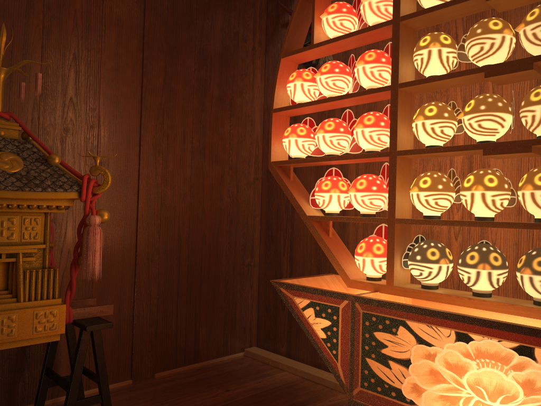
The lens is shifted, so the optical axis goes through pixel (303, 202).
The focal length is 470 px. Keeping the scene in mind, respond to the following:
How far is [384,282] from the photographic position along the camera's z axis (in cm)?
160

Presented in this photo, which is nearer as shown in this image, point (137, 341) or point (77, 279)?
point (77, 279)

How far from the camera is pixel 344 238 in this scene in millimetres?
2463

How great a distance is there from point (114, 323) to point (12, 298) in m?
0.77

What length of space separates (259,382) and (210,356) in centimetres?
42

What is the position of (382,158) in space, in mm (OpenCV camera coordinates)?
(273, -152, 1605)

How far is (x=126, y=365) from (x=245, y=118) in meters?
1.52

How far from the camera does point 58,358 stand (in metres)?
2.10

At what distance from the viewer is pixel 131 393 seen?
2205mm

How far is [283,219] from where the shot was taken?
2795mm

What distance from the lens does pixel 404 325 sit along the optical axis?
1334mm

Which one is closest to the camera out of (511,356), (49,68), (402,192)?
(511,356)

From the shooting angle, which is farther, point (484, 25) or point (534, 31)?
point (484, 25)

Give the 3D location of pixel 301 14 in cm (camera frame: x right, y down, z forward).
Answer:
(-1, -77, 190)

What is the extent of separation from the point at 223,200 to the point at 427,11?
5.40 feet

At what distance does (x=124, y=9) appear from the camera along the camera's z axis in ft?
7.57

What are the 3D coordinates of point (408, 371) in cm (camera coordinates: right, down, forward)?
(30, 48, 132)

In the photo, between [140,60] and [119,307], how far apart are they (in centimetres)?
124

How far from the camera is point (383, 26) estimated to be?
5.17 ft

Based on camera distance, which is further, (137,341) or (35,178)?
(137,341)

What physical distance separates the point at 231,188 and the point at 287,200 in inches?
13.5

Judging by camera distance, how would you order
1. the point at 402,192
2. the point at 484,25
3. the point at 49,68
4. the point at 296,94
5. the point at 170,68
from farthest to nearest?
the point at 170,68
the point at 49,68
the point at 296,94
the point at 402,192
the point at 484,25

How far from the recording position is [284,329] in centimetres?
276
